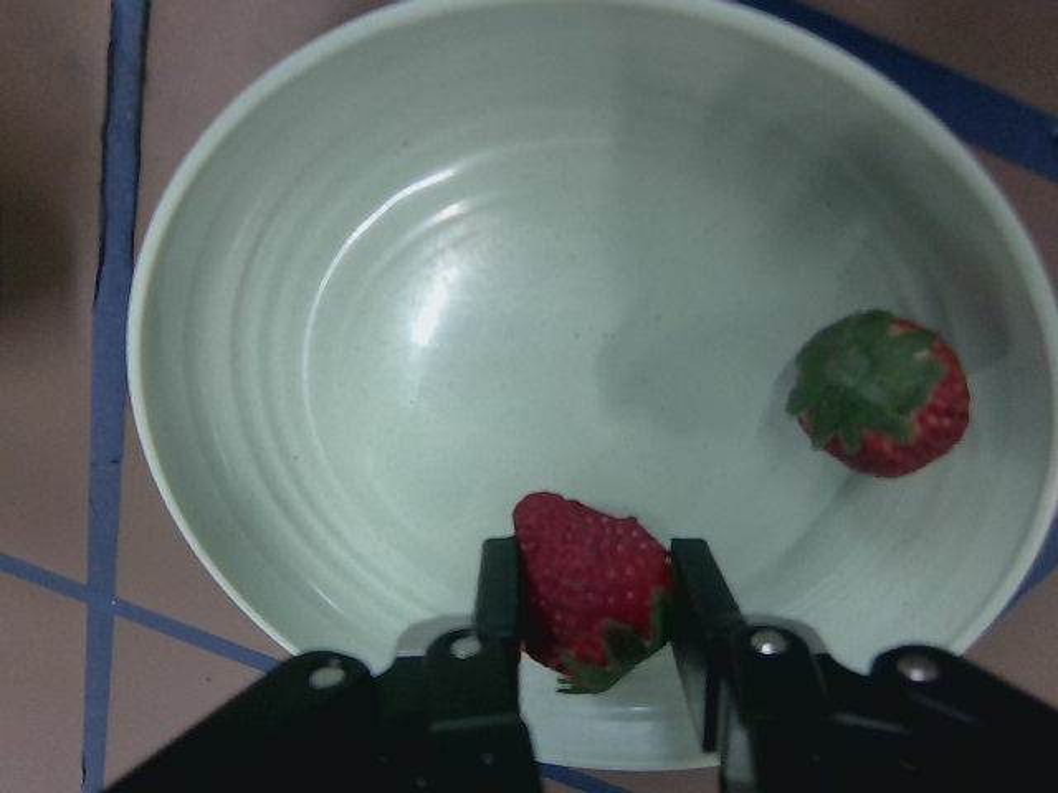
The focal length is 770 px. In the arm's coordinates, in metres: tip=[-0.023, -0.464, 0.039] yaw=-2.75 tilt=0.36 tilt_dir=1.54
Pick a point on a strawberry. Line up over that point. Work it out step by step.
Strawberry: pixel (597, 570)
Going straight down, the gripper lands at: (597, 582)
Gap right in the picture ≈ 0.001 m
Gap up in the picture ≈ 0.017 m
Picture right, in the arm's axes = (cos(yaw), sin(yaw)) = (cos(-2.75), sin(-2.75)) = (-0.924, -0.382)
Picture up, in the arm's axes = (-sin(yaw), cos(yaw)) = (0.382, -0.924)
Move = gap right × picture right + gap up × picture up = 0.001 × (-0.924, -0.382) + 0.017 × (0.382, -0.924) = (0.006, -0.016) m
New position = tip + move = (-0.023, -0.464) + (0.006, -0.016) = (-0.017, -0.480) m
Length of the move = √(0.006² + (-0.016)²) = 0.017 m
Lined up before moving (within 0.02 m)? 0.017 < 0.02, so yes
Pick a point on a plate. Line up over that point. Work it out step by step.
Plate: pixel (493, 251)
Going straight down, the gripper lands at: (597, 582)
Gap right in the picture ≈ -0.026 m
Gap up in the picture ≈ 0.057 m
Picture right, in the arm's axes = (cos(yaw), sin(yaw)) = (cos(-2.75), sin(-2.75)) = (-0.924, -0.382)
Picture up, in the arm's axes = (-sin(yaw), cos(yaw)) = (0.382, -0.924)
Move = gap right × picture right + gap up × picture up = -0.026 × (-0.924, -0.382) + 0.057 × (0.382, -0.924) = (0.046, -0.043) m
New position = tip + move = (-0.023, -0.464) + (0.046, -0.043) = (0.023, -0.507) m
Length of the move = √(0.046² + (-0.043)²) = 0.063 m
Lined up before moving (within 0.02 m)? 0.063 ≥ 0.02, so no
